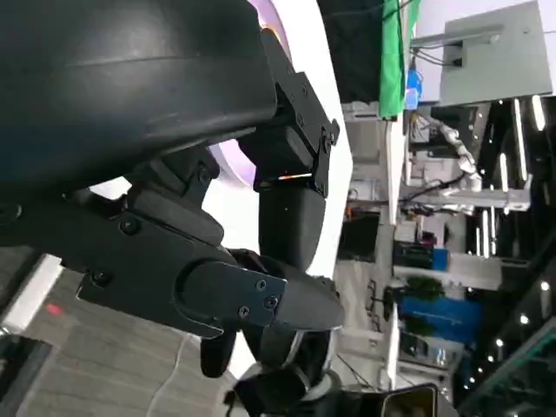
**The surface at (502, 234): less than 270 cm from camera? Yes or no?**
No

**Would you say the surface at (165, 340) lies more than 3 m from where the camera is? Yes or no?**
No

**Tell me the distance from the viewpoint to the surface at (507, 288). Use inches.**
165.3 in

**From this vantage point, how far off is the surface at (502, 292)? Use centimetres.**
427.1 cm

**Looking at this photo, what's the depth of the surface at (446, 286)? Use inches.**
177.8 in

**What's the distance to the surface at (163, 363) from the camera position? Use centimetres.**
140.1 cm

